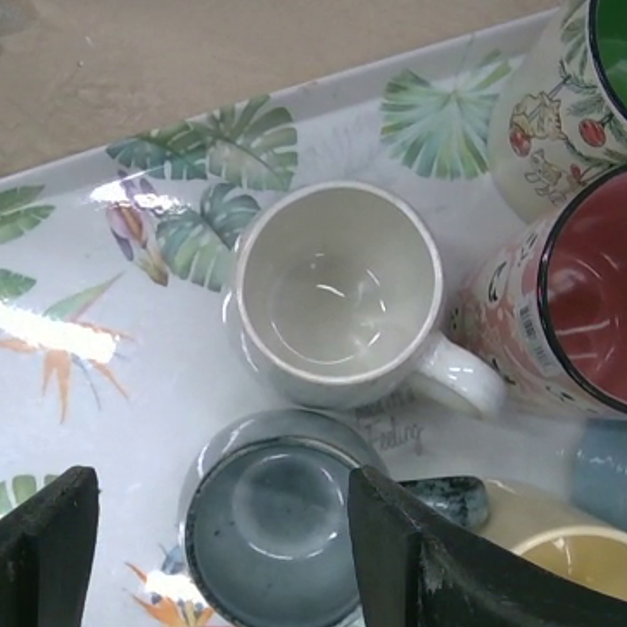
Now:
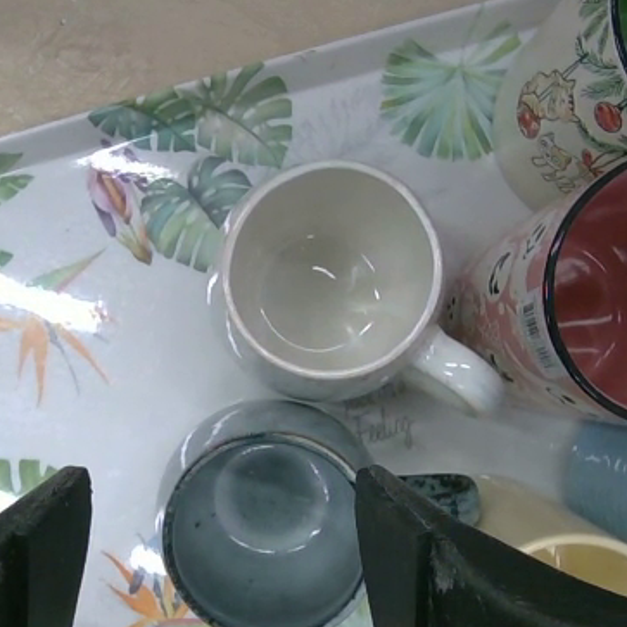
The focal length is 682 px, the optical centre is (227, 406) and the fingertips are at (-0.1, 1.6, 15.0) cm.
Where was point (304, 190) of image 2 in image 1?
[311, 210]
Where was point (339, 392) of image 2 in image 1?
[349, 399]
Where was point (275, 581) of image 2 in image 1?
[293, 585]
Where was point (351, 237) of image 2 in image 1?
[356, 254]
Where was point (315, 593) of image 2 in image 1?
[331, 594]
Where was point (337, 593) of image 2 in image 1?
[352, 594]
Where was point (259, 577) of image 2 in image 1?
[278, 582]
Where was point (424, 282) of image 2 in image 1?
[426, 292]
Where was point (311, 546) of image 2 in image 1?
[327, 551]
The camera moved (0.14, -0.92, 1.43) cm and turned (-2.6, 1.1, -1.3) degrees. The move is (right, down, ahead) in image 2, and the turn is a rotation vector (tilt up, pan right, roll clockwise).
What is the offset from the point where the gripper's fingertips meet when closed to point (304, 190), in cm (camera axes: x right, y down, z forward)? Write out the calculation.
In image 1: (311, 210)
Lens distortion: small, but the point shifts too little to triangulate reliably
Depth ≈ 25.2 cm
Right of the camera = (x - centre x) × depth / focal length = (304 - 227) × 25.2 / 682 = 2.8 cm
Down from the camera = (y - centre y) × depth / focal length = (190 - 406) × 25.2 / 682 = -8.0 cm
From the fingertips = (right, down, depth) - fingertips = (2.8, -8.0, 25.2) - (-0.1, 1.6, 15.0) = (2.9, -9.6, 10.2) cm
Between the fingers? no
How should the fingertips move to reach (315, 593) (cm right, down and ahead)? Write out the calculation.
In image 1: (331, 594)
Lens distortion: small
Corrected for the turn = (331, 594) rotated by (2.6, -1.1, 1.3) degrees = (313, 563)
Parallax in y = 563 - 593 = -30 px
Pixels from centre = 563 - 406 = 157 px
Depth = (focal length × move down - pixels from centre × move ahead) / parallax = (682 × (-0.92) - 157 × 1.43) / (-30) = (-627.44 - 224.51) / (-30) = -851.95 / (-30) = 28.4 cm
Right of the camera = (x - centre x) × depth / focal length = (315 - 227) × 28.4 / 682 = 3.7 cm
Down from the camera = (y - centre y) × depth / focal length = (593 - 406) × 28.4 / 682 = 7.8 cm
From the fingertips = (right, down, depth) - fingertips = (3.7, 7.8, 28.4) - (-0.1, 1.6, 15.0) = (3.8, 6.2, 13.4) cm
Between the fingers? no
